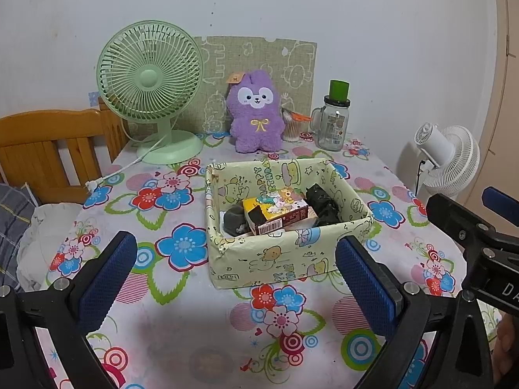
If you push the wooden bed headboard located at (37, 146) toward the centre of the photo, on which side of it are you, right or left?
Left
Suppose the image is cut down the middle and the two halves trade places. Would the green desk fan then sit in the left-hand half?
No
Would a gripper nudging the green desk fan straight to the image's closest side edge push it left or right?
Left
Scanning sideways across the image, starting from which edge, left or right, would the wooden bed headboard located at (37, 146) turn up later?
Right
